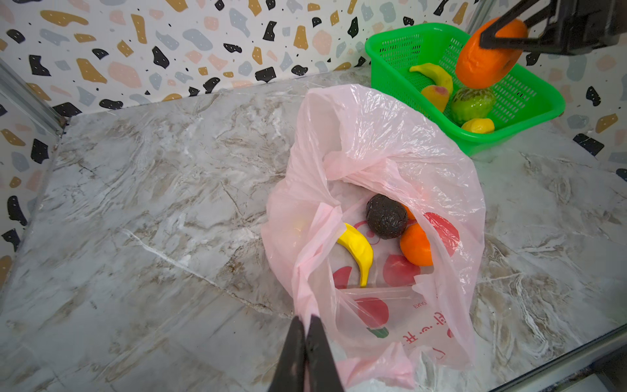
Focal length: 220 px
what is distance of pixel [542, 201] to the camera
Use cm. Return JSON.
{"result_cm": 41.7}
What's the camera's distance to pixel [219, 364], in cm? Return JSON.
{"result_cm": 28.9}
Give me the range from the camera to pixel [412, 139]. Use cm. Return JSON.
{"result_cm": 23.7}
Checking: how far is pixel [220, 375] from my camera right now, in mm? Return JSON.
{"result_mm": 283}
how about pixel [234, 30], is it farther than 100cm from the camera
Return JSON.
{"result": false}
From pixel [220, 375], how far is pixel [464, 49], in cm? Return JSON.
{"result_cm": 51.2}
